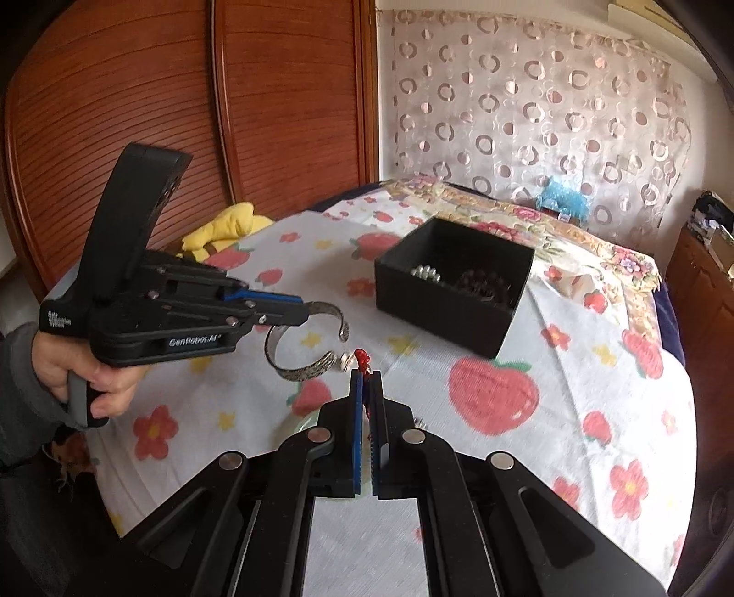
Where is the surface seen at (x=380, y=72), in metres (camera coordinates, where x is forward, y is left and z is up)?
(1.650, -0.113, 1.878)

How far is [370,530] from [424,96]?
7.596 ft

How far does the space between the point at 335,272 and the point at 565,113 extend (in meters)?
1.956

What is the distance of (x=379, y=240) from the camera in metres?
0.391

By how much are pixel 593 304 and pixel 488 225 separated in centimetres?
62.7

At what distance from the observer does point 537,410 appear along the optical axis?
183 mm

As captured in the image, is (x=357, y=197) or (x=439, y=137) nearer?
(x=357, y=197)

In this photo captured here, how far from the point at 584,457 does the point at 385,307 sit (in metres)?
0.225

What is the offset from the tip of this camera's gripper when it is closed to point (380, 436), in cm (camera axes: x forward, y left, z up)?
(-4.9, -0.3, -0.2)

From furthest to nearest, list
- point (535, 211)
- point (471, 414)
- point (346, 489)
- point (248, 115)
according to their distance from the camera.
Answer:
point (535, 211)
point (248, 115)
point (471, 414)
point (346, 489)

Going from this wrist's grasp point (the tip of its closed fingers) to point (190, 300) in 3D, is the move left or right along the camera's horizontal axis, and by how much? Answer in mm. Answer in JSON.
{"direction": "left", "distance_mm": 97}

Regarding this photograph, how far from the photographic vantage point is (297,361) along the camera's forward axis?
0.234m

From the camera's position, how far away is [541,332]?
0.244m

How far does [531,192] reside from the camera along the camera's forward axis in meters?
1.622

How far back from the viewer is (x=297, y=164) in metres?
0.976

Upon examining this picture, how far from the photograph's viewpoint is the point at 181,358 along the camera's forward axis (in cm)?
11.8

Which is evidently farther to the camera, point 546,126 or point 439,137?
point 439,137

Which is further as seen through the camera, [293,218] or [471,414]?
[293,218]

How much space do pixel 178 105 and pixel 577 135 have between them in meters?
2.090

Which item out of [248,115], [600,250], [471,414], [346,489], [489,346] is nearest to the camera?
[346,489]

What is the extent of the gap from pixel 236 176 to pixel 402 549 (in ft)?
3.221

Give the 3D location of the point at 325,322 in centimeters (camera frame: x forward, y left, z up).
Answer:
(26.9, 3.9, -1.2)

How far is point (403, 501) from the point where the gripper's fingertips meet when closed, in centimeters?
8.6

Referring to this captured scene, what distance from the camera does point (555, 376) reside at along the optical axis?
0.669 ft

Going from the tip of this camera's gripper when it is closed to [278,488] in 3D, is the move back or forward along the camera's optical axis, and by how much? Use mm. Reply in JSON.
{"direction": "back", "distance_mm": 73}

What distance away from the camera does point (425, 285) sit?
0.225 metres

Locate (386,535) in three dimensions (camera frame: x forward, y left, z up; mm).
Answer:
(128, -13, -134)
